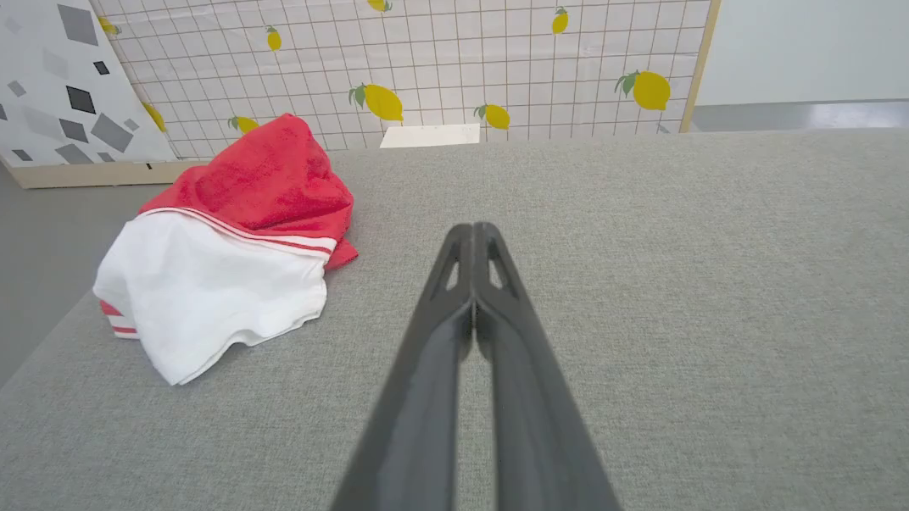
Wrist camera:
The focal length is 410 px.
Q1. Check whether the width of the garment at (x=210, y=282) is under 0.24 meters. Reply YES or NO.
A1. YES

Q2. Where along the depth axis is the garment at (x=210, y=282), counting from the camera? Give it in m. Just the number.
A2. 0.257

